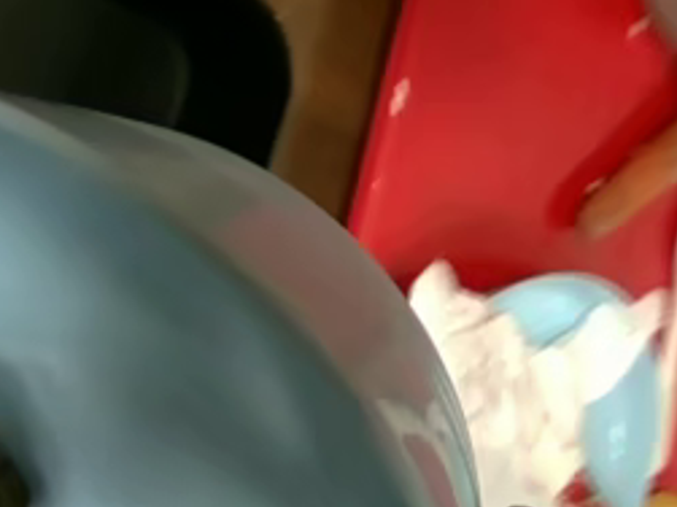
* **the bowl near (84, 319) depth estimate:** 5 inches
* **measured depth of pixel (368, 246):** 12 inches
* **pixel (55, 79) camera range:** 9 inches
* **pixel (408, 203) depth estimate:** 12 inches
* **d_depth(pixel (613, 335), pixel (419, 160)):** 3 inches
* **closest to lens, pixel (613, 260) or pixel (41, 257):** pixel (41, 257)
